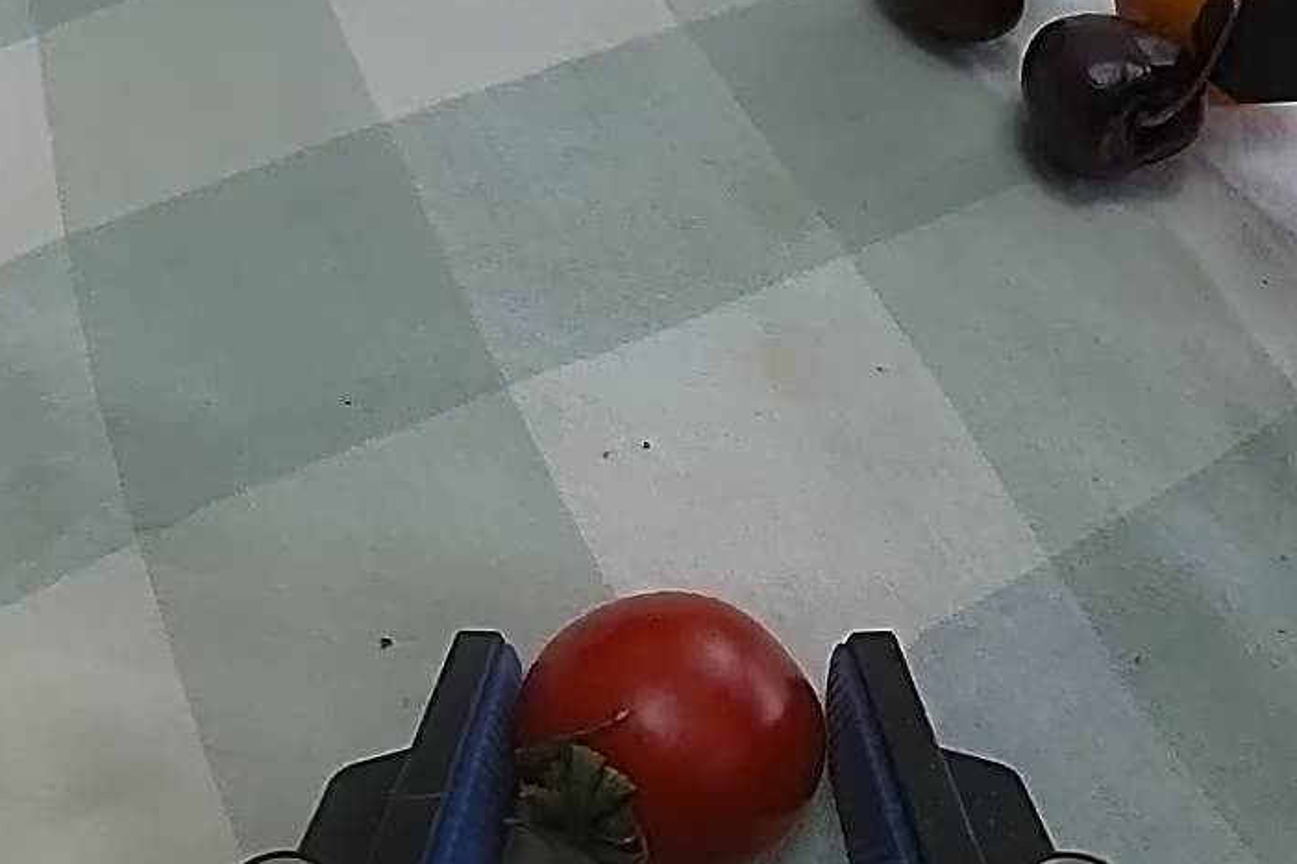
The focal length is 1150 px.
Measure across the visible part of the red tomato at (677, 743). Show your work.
Real size ≈ 3.0 cm
Endpoints: (517, 743), (824, 743)
Apparent size = 824 − 517 = 307 px
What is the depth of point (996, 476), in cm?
15.0
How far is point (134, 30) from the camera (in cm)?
18.1
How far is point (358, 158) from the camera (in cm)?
17.0
